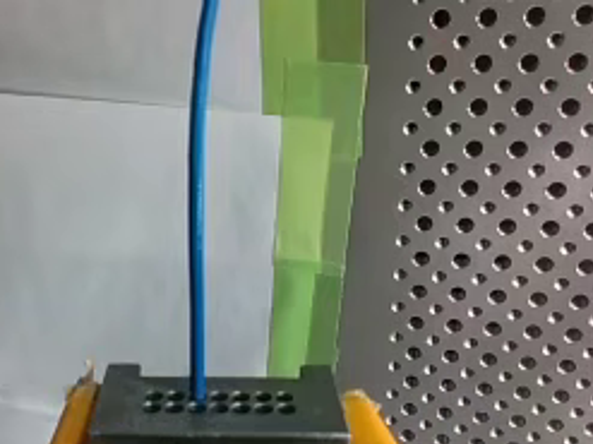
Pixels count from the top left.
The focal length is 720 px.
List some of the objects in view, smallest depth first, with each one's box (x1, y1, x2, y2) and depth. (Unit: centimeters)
1. green tape: [283, 60, 367, 161]; 35.9 cm
2. green tape: [276, 118, 334, 264]; 37.7 cm
3. green tape: [322, 161, 358, 274]; 37.9 cm
4. green tape: [307, 274, 343, 365]; 41.5 cm
5. green tape: [269, 262, 317, 377]; 41.8 cm

